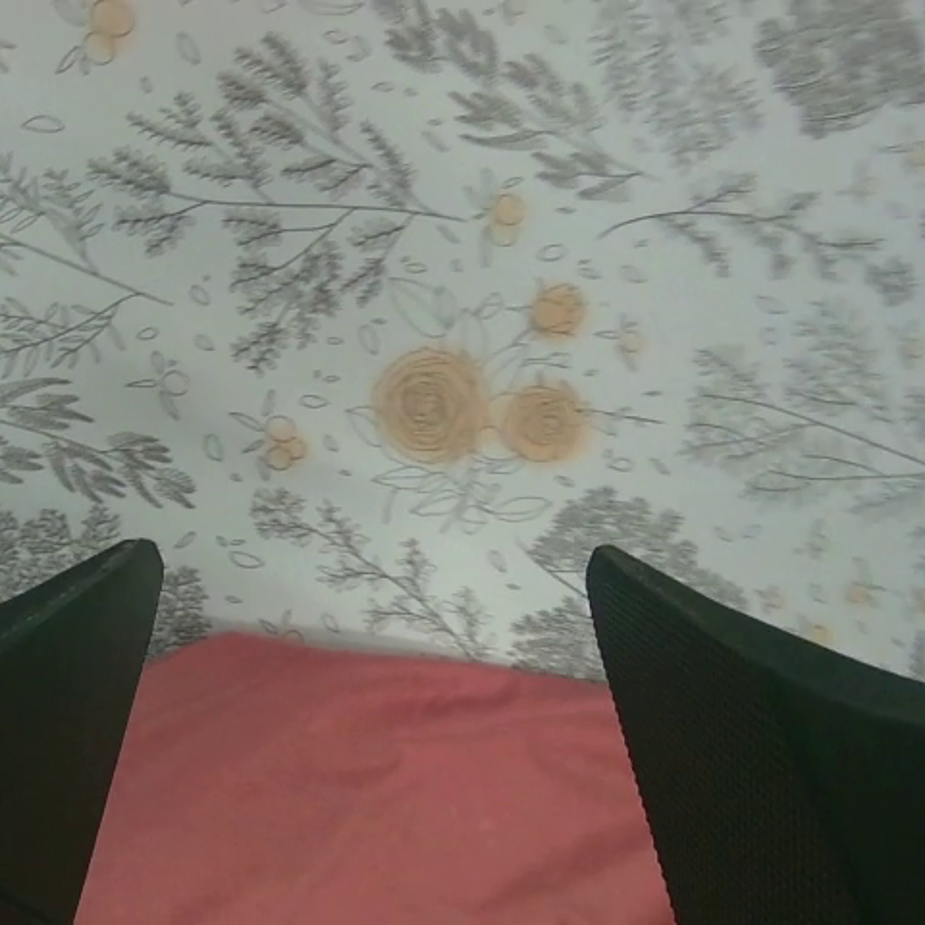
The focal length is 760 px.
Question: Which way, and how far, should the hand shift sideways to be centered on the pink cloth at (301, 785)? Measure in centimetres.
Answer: Left 2.4 cm.

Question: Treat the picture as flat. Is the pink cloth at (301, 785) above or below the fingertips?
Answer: Below.

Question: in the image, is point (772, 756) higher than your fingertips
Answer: No.

